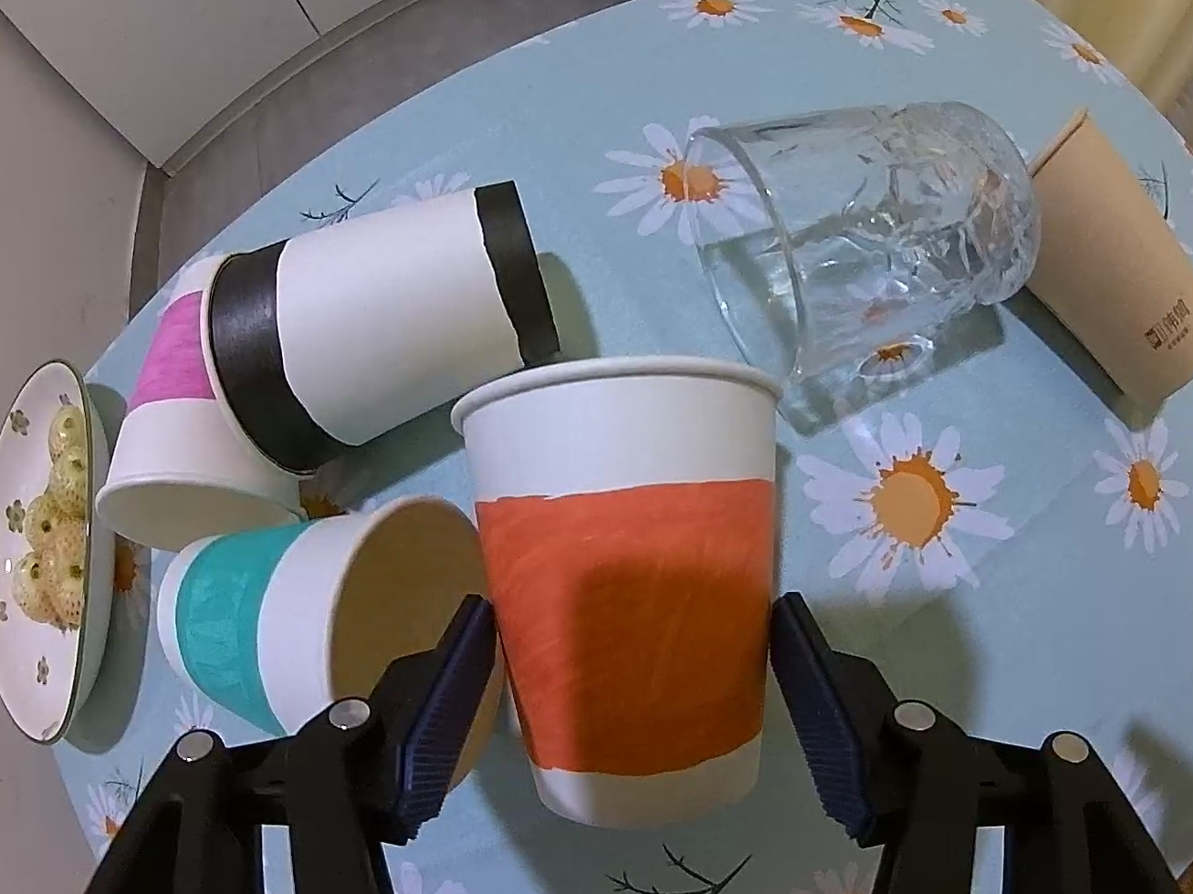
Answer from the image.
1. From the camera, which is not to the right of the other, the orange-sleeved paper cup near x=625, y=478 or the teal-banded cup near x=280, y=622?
The teal-banded cup
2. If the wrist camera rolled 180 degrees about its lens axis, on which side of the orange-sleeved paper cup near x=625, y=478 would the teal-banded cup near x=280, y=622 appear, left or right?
Right
